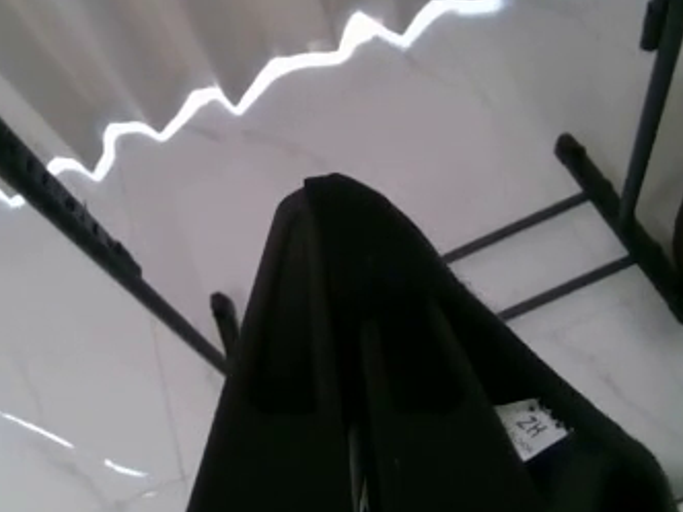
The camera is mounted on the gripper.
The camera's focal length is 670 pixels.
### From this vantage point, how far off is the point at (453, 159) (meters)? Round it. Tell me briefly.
I'd estimate 1.4 m.

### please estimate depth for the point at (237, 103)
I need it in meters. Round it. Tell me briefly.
Looks like 1.5 m.

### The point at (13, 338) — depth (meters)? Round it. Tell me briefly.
Depth: 1.4 m.

